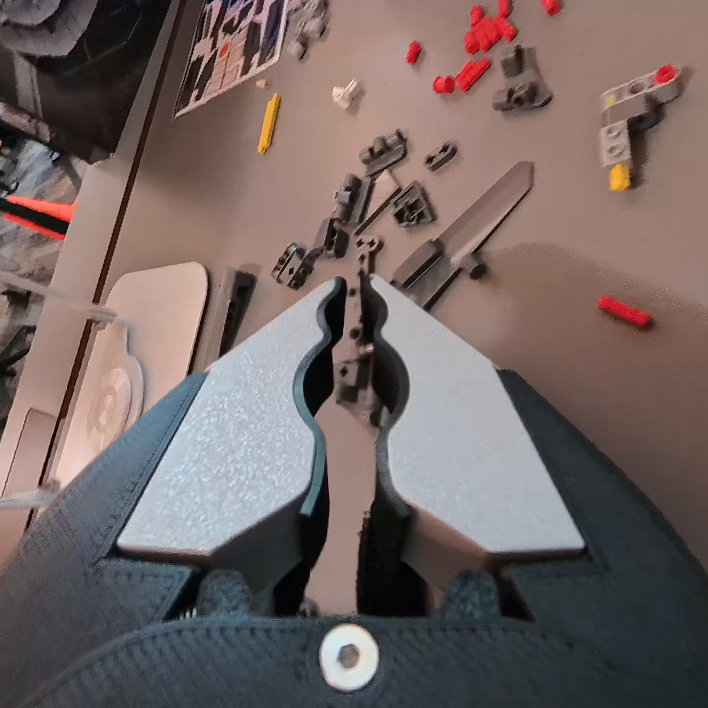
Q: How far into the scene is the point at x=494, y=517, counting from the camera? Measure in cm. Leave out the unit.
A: 6.9
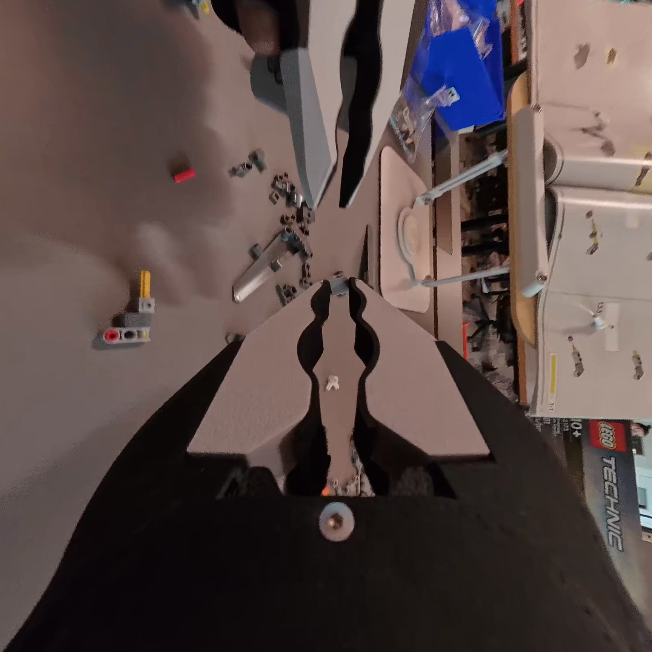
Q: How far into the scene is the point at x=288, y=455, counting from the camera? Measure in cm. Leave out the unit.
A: 7.1
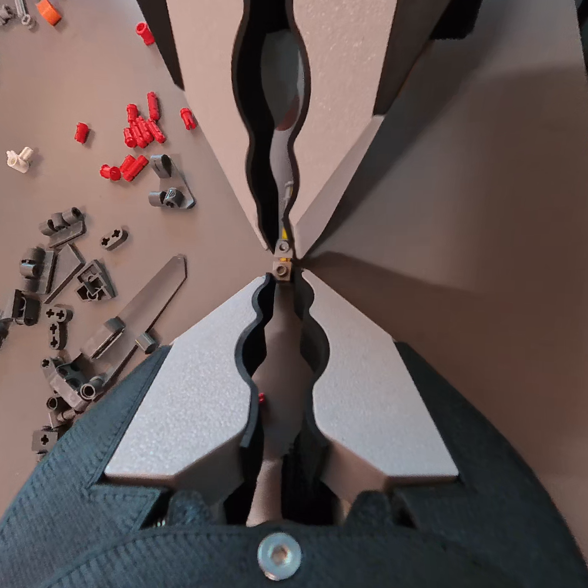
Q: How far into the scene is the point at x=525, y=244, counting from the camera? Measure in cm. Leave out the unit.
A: 13.4
